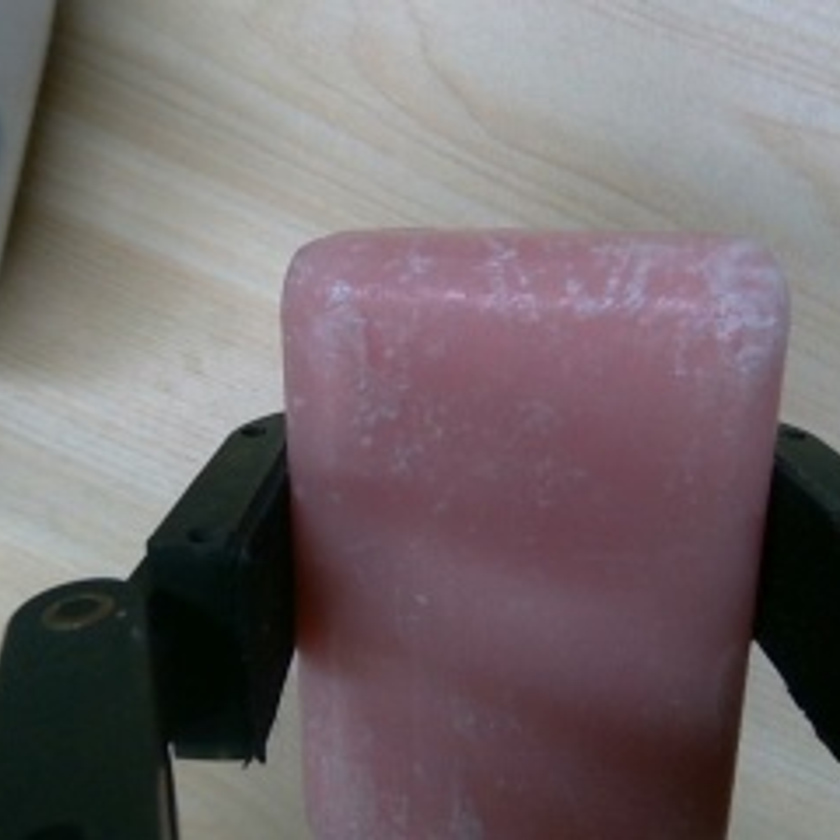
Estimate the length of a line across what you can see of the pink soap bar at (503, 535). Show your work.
Physical size ≈ 4.7 cm
Edge pixels: (295, 535), (761, 535)
Size in pixels = 761 − 295 = 466 px
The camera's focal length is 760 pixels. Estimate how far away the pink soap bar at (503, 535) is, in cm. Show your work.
Depth = focal length × physical size / size in pixels = 760 × 4.7 / 466 = 7.7 cm
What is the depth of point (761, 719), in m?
0.17
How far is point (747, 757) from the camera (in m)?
0.17
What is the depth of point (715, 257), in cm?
6.9
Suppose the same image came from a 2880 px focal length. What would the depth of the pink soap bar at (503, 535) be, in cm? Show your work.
Depth = focal length × physical size / size in pixels = 2880 × 4.7 / 466 = 29.0 cm
